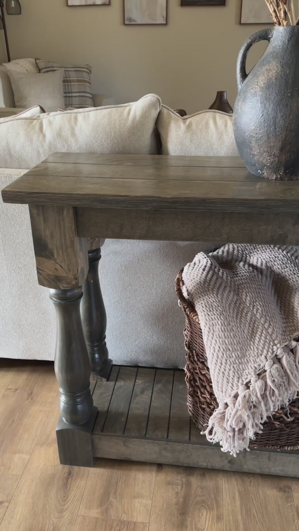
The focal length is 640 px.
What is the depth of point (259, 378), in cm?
167.6
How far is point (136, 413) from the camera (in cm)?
202.3
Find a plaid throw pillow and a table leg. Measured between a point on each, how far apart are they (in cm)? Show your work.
Plaid throw pillow: pixel (72, 83), depth ≈ 478.5 cm
Table leg: pixel (69, 328), depth ≈ 182.0 cm
Offset in the image plane ≈ 159.1 cm
Depth offset = 478.5 - 182.0 = 296.5 cm
Total distance = sqrt(offset in the image plane^2 + depth offset^2) = sqrt(159.1^2 + 296.5^2) = 336.5 cm
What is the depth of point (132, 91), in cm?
546.4
